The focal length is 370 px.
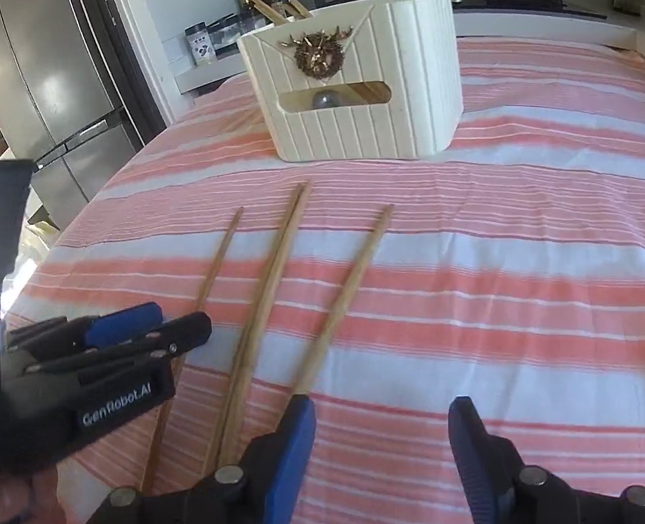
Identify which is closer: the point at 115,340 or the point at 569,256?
the point at 569,256

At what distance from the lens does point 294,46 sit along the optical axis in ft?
0.802

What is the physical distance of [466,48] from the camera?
1.705 ft

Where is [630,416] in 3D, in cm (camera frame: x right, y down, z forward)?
(12.1, 5.9, 10.0)

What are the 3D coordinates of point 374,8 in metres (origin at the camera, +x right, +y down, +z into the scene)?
(0.026, -0.169, 0.202)

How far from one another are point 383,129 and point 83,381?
0.821 feet

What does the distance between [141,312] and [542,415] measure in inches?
8.71

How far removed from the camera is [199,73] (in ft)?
2.636

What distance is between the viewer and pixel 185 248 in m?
0.281

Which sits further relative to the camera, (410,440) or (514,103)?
(514,103)

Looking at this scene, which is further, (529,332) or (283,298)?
(283,298)

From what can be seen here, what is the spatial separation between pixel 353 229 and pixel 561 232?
0.418 feet

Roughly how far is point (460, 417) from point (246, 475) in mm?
63

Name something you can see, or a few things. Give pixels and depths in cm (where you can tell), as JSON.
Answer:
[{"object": "chopsticks", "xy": [266, 298], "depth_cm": 20.9}, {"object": "fridge", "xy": [42, 57]}]

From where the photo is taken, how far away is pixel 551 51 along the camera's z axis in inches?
17.87

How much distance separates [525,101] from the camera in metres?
0.309

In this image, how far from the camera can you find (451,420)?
10.4 centimetres

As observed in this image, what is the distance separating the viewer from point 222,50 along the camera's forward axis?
2.809 ft
